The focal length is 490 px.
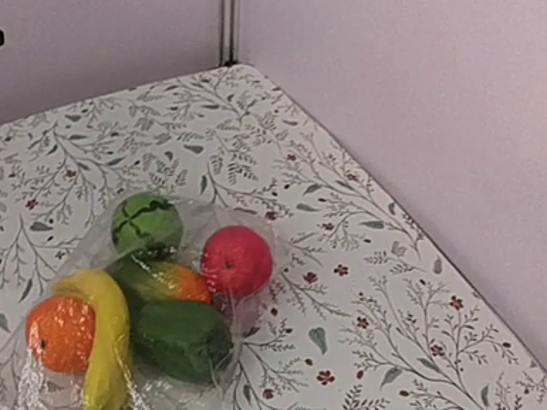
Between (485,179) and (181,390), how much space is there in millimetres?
403

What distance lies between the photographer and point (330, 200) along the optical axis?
65.1 cm

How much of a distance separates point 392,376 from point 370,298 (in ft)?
0.328

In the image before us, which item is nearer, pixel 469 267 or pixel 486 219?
pixel 486 219

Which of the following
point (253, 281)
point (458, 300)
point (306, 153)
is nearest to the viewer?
point (253, 281)

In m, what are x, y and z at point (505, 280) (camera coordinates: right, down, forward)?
(0.280, 0.085, 0.534)

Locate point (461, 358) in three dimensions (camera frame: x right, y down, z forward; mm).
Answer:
(210, 164, 489)

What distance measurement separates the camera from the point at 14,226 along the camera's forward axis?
564mm

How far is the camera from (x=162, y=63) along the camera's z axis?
89.9 centimetres

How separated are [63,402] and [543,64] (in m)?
0.569

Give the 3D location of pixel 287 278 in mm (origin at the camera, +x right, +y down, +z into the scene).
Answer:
(16, 84, 547)

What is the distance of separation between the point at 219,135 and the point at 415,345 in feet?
1.395

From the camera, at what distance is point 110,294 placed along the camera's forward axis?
425 mm

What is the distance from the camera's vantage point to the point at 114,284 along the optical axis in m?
0.439

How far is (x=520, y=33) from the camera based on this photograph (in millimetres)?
420

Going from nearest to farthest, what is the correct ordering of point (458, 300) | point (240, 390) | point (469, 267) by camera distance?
point (240, 390) < point (458, 300) < point (469, 267)

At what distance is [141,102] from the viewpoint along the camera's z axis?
2.604ft

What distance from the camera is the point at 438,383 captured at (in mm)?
464

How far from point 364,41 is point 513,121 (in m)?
0.246

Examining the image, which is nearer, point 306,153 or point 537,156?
point 537,156

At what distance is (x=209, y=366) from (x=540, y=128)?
15.77 inches

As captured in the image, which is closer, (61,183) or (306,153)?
(61,183)

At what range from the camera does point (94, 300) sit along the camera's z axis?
16.48 inches
